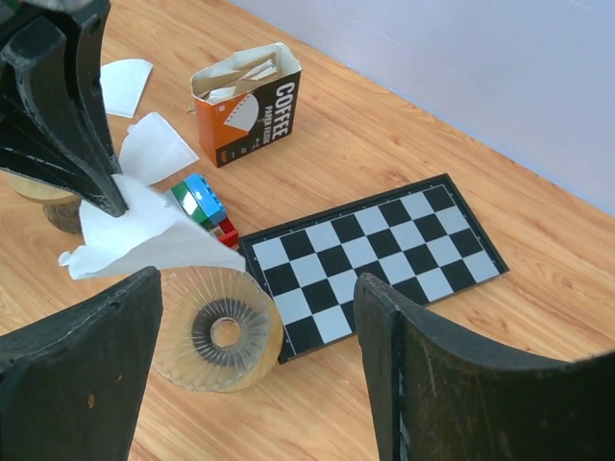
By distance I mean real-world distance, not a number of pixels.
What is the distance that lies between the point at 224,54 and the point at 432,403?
72.8 cm

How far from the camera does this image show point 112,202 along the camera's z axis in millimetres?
217

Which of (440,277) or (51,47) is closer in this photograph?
(51,47)

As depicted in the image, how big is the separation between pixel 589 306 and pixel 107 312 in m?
0.66

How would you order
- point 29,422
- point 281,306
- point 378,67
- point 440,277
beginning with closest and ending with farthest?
point 29,422 → point 281,306 → point 440,277 → point 378,67

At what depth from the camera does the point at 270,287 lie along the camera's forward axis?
493mm

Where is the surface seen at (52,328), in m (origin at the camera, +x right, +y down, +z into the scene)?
(-0.056, 0.022, 0.085)

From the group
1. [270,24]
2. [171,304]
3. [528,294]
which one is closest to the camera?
[171,304]

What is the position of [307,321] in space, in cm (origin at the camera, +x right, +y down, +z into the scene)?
(-0.2, 10.6, 48.3)

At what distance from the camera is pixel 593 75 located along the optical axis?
535 mm

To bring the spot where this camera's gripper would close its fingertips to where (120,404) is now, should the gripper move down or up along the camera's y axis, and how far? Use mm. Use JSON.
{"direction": "down", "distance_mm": 30}

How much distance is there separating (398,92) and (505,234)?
290 millimetres

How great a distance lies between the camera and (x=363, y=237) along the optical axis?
542 mm

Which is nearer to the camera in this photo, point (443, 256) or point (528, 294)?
point (443, 256)

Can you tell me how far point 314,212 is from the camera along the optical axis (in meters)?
0.59

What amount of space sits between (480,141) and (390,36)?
22.4 centimetres

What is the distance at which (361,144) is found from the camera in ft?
2.15

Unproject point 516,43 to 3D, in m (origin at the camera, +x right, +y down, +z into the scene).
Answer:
(0.271, -0.244, 0.555)

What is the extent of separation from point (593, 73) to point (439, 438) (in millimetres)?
611

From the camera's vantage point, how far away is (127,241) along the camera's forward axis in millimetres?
223

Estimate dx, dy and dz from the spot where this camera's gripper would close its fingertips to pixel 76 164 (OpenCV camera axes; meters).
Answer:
(-0.099, -0.051, 0.052)

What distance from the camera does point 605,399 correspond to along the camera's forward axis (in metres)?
0.04

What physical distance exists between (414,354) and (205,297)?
30.7 cm

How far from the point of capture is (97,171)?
0.648 feet

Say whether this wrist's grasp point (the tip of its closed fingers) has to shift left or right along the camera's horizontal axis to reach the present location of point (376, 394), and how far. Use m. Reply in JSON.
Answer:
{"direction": "right", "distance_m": 0.037}

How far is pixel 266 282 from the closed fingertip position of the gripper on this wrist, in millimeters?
352

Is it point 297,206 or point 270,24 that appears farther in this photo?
point 270,24
